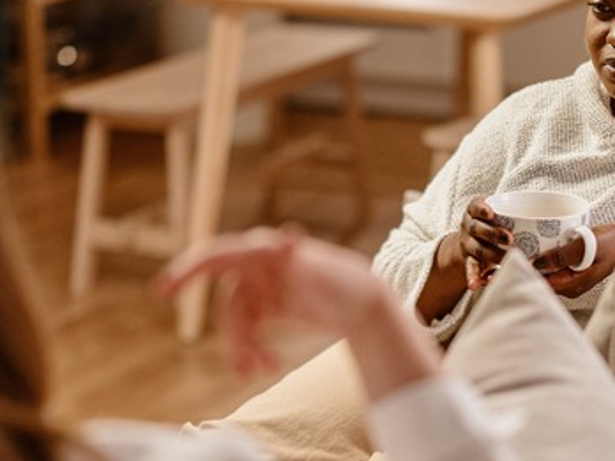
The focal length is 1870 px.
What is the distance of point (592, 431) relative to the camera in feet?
4.25

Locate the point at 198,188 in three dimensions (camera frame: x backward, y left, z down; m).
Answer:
(-3.97, 0.23, -0.09)

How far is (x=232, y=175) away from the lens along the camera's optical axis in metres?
5.02

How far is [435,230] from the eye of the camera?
2.16 m

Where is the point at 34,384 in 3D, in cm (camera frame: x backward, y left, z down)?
(-100, 15, 8)

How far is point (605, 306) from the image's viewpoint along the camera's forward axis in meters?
1.48

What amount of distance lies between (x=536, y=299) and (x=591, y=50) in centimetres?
71

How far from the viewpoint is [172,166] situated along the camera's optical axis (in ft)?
13.2

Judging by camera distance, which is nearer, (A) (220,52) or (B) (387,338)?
(B) (387,338)

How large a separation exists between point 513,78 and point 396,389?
15.1ft

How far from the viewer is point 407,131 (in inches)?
220

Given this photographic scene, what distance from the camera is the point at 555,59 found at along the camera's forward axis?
18.2ft

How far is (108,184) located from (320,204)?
1.98 ft

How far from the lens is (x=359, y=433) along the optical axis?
6.38ft

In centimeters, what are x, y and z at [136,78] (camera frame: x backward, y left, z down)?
(-421, 39, -34)

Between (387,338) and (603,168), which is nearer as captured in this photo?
(387,338)

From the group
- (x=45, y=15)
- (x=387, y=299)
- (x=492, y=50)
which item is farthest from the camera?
(x=45, y=15)

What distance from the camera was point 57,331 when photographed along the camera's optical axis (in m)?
3.86

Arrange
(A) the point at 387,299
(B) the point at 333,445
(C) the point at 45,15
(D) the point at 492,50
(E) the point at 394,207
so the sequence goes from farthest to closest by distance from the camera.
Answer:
(C) the point at 45,15 > (E) the point at 394,207 > (D) the point at 492,50 > (B) the point at 333,445 > (A) the point at 387,299

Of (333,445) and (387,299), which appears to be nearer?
(387,299)

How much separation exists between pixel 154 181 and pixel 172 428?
1.81 metres

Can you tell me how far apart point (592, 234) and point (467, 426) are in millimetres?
733

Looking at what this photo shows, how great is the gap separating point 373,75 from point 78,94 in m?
1.86
